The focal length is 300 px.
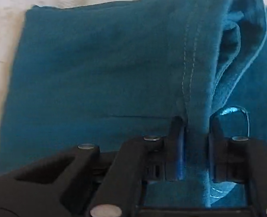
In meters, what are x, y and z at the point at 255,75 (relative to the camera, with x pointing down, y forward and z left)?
(-0.025, 0.226, -0.098)

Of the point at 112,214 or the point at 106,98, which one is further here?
the point at 106,98

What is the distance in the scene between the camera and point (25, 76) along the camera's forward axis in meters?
0.318

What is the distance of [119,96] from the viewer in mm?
250

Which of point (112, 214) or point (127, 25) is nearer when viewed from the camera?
point (112, 214)

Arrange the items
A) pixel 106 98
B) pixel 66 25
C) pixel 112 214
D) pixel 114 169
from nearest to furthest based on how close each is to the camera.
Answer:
1. pixel 112 214
2. pixel 114 169
3. pixel 106 98
4. pixel 66 25

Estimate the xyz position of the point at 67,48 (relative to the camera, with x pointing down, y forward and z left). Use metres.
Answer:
(-0.057, 0.290, 0.067)

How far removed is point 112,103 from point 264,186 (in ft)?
0.630

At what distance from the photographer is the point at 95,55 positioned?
0.890 feet

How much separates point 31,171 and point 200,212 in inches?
1.99

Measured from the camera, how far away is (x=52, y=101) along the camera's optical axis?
285 mm

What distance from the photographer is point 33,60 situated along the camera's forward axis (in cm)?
31.5

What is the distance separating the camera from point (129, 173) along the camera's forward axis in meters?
0.080

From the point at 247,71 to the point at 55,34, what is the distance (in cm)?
19.8

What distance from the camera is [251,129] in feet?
0.722

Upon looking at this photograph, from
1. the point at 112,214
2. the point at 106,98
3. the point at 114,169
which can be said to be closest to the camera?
the point at 112,214

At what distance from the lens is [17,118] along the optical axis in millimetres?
304

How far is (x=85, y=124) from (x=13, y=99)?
118 millimetres

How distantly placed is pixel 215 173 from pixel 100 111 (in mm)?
163

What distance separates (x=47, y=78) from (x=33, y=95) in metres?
0.023

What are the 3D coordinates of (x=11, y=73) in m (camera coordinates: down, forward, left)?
(-0.038, 0.349, 0.152)

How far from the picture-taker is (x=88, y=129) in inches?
10.11

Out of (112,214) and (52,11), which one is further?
(52,11)
